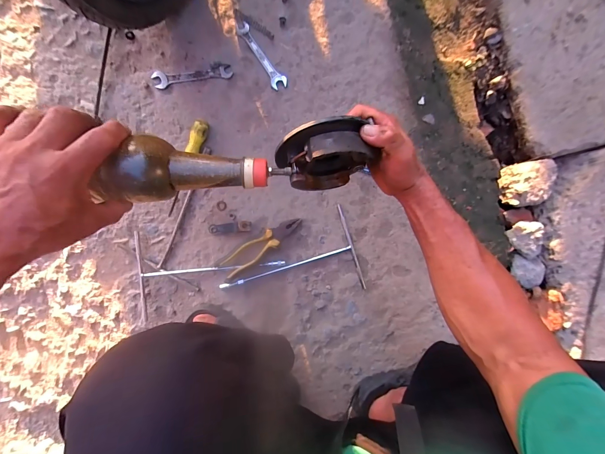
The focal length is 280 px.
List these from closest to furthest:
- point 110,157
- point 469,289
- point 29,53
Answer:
1. point 110,157
2. point 469,289
3. point 29,53

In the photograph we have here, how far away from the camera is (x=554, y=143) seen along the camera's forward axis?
0.609 metres

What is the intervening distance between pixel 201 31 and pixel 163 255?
471 millimetres

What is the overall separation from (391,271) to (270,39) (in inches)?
21.76

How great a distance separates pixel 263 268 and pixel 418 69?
1.782 ft

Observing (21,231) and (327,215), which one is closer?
(21,231)

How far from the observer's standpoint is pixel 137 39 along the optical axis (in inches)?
22.54

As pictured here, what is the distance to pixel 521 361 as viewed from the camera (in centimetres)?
28.4

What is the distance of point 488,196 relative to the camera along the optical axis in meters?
0.598

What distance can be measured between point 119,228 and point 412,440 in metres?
0.622

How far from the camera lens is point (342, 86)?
1.936ft

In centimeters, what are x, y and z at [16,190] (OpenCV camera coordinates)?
(-21.7, -2.8, 21.1)

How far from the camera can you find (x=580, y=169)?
627 mm

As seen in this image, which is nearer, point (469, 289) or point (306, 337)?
point (469, 289)

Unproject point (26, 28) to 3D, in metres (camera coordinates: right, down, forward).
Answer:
(-0.559, -0.403, 0.564)

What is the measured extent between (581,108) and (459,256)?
1.937ft

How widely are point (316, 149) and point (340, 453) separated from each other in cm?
35.9

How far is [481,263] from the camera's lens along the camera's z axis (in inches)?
12.61

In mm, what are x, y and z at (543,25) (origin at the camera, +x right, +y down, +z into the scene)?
(527, -441, 608)

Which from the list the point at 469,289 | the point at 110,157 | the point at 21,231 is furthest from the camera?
the point at 469,289

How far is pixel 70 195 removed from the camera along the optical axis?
0.777 ft

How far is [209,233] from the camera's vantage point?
0.582 metres
